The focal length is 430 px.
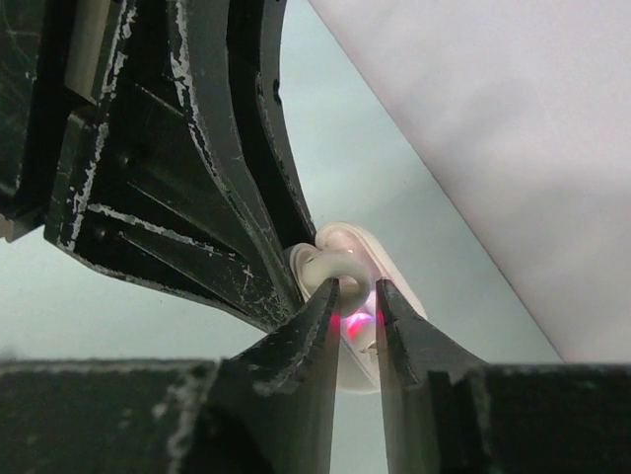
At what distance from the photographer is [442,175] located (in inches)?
24.99

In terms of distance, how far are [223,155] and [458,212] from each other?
0.57 metres

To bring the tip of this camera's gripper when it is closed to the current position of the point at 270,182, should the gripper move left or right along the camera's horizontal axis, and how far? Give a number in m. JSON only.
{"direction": "left", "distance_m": 0.031}

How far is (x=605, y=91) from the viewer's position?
42.3 centimetres

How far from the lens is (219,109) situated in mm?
118

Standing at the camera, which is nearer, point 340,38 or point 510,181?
point 510,181

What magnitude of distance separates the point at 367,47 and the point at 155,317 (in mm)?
505

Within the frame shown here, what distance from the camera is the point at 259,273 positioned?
5.66 inches

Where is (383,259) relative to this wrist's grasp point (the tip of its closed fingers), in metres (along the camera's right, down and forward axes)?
(0.011, -0.009, 0.013)

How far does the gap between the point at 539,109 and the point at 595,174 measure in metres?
0.10

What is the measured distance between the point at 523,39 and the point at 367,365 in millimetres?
477

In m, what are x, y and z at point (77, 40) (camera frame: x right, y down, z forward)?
(-0.058, -0.048, 0.109)

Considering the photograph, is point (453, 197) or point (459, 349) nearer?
point (459, 349)

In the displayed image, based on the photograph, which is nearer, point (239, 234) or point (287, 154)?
point (239, 234)

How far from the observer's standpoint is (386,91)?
0.66 m

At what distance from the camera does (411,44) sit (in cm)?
59.7

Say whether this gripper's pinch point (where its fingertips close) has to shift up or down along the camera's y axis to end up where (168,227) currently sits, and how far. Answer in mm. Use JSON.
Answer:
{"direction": "up", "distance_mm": 21}

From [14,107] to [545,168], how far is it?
537 millimetres

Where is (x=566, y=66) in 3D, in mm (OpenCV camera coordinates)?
(280, -190, 445)

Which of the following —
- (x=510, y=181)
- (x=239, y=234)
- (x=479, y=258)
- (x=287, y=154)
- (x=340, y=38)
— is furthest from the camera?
(x=340, y=38)

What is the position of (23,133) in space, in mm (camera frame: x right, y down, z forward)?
(-75, -27, 117)

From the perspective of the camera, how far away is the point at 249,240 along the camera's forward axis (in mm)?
138

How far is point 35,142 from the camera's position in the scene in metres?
0.12

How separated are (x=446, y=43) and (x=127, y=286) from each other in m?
0.49

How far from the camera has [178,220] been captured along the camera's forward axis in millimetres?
141

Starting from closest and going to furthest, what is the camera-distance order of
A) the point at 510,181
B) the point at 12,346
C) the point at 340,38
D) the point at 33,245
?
the point at 12,346 → the point at 33,245 → the point at 510,181 → the point at 340,38

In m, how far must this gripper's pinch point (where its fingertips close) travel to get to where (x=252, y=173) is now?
0.06
